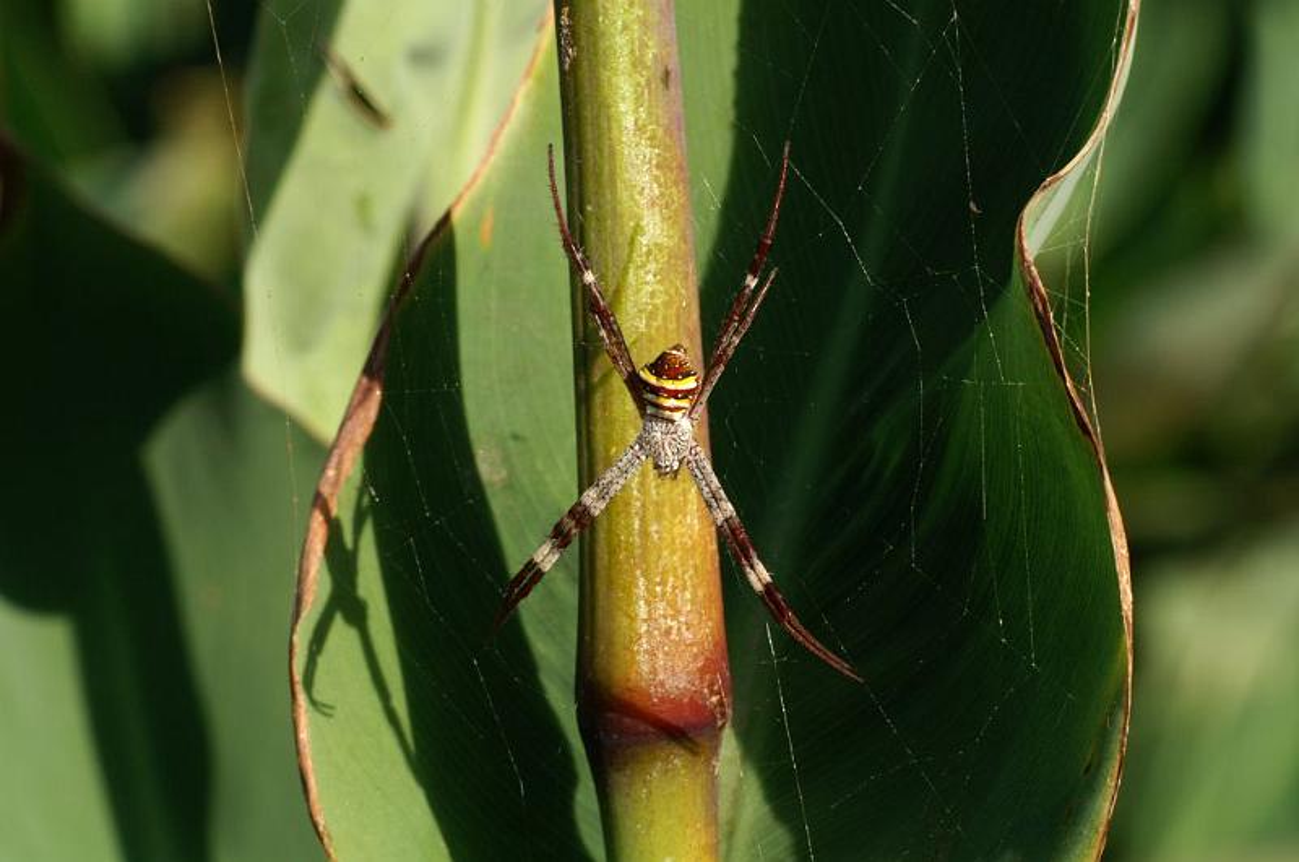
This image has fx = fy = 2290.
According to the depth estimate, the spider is 16.7 cm from the camera.
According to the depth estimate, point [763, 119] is 18.7 cm from the camera.
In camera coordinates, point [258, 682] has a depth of 21.8 cm.
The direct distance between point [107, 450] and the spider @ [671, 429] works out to 6.7 cm.
